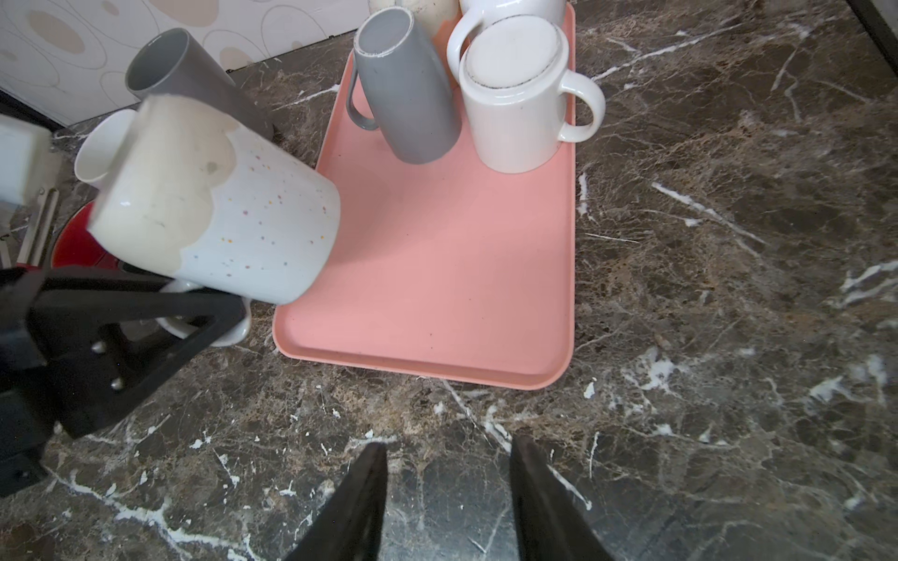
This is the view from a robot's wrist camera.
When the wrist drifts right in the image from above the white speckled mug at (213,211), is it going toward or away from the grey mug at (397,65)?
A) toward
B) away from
A
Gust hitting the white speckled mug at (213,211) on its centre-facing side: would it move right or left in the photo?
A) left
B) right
A
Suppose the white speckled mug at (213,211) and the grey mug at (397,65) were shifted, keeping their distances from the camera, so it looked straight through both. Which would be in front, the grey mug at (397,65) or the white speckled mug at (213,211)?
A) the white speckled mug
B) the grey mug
A
